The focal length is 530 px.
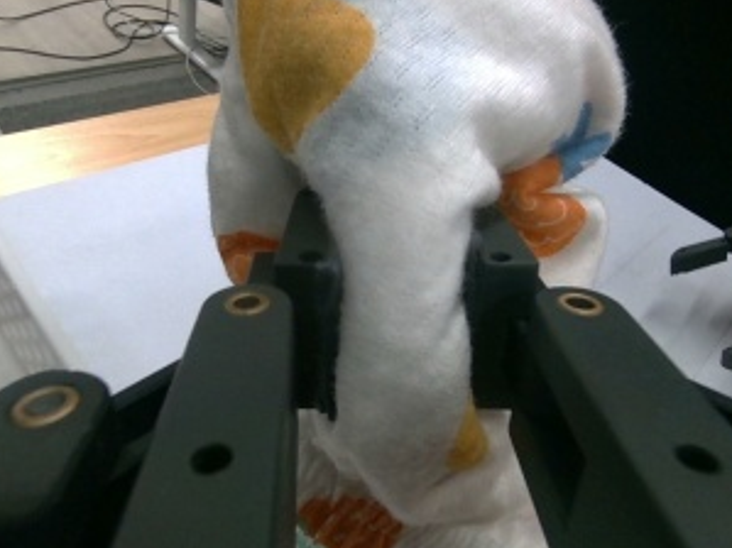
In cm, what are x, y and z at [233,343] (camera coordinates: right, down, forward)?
(-1.7, 0.9, 6.9)

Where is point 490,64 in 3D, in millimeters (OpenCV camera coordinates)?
(20, -33, 85)

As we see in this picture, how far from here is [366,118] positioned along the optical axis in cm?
8.3

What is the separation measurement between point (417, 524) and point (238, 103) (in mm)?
87

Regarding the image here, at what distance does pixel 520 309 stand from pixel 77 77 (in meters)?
2.030

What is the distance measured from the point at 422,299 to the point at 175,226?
0.321m

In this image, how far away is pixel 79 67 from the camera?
177.4cm

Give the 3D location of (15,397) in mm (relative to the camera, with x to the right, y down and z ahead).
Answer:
(-41, 14, 60)

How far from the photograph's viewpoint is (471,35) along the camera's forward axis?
3.30 inches

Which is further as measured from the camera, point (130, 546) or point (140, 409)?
point (140, 409)

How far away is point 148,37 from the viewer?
2043mm

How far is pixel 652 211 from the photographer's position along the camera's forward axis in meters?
0.558

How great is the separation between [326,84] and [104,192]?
13.56 inches

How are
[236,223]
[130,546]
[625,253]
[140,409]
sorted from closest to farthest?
1. [130,546]
2. [140,409]
3. [236,223]
4. [625,253]

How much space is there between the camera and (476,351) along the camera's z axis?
9.1cm

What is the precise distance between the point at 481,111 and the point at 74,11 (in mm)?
2491

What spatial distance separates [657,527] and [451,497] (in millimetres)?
52

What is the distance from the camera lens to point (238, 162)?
0.104m

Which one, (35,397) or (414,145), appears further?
(414,145)

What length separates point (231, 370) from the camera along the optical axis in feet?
0.211

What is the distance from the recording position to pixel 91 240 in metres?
0.340

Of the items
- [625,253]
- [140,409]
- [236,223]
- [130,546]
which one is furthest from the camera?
[625,253]

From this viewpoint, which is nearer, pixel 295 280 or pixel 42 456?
pixel 42 456
